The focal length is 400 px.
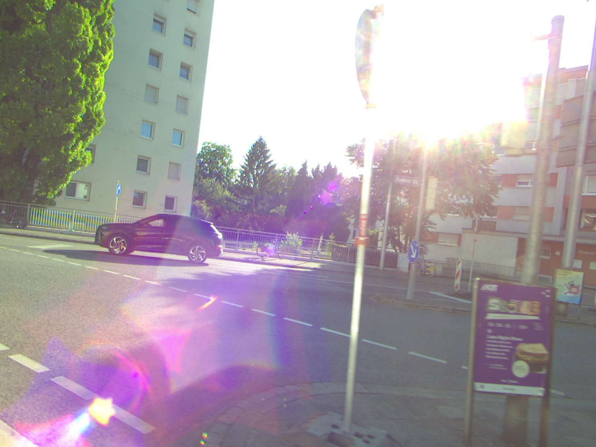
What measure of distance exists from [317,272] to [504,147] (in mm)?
15757

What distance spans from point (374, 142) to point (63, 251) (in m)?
13.3

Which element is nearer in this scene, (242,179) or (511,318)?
(511,318)

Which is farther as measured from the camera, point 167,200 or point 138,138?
point 167,200

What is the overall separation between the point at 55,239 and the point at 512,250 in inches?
1306

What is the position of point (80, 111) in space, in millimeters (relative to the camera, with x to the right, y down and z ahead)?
(-10976, -5418, 19955)

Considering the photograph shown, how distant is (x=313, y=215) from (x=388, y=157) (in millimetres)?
56298

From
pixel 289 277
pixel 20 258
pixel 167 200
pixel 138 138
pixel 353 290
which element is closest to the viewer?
pixel 20 258

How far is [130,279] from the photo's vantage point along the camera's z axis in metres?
8.66

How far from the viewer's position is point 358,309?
28.4 feet

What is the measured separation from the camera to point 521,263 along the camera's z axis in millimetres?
34912

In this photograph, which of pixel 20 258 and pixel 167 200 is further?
pixel 167 200

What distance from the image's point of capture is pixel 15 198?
20484mm

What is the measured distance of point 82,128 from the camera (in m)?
21.0

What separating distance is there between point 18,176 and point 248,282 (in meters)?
16.6

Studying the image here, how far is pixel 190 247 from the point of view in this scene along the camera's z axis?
14.5 metres

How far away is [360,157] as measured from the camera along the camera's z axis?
86.6ft

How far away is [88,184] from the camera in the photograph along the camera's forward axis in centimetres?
2933

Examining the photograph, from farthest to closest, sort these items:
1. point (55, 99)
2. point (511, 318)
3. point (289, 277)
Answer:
point (55, 99) > point (289, 277) > point (511, 318)

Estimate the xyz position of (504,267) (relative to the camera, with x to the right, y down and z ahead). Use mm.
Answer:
(17288, 3617, 34150)

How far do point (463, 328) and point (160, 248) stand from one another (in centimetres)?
1019

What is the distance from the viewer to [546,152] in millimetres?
3323

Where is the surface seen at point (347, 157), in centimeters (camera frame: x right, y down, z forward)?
(312, -401, 2558)
